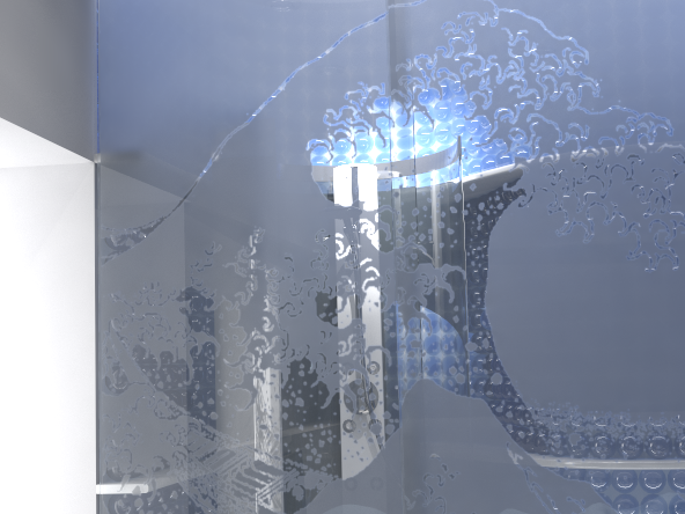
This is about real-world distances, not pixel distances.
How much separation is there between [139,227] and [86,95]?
0.49 metres

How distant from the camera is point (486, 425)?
3236 millimetres

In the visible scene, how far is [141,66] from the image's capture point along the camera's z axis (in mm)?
3599

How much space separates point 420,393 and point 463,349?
197 millimetres

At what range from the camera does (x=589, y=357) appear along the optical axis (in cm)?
320

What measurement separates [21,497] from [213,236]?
43.3 inches

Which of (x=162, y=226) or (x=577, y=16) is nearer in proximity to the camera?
(x=577, y=16)

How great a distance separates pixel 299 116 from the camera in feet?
11.4

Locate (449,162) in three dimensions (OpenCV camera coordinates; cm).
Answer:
(35, -31, 334)

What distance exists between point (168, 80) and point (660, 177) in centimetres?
168

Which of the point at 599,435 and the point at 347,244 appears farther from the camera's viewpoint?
the point at 347,244

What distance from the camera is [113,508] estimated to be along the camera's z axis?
3465mm

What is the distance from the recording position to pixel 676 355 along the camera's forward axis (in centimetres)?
315

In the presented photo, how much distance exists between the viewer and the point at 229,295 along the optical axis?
136 inches

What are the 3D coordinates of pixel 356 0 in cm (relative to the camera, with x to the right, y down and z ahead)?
(5, -87, 348)

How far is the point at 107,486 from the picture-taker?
3476mm

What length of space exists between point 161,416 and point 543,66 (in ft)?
5.61

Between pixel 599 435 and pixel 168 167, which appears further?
pixel 168 167

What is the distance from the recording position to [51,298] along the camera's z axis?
3.60 metres

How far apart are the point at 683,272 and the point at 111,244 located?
6.23ft

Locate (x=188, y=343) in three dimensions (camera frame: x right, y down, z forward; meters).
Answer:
(-0.51, 0.29, 3.47)
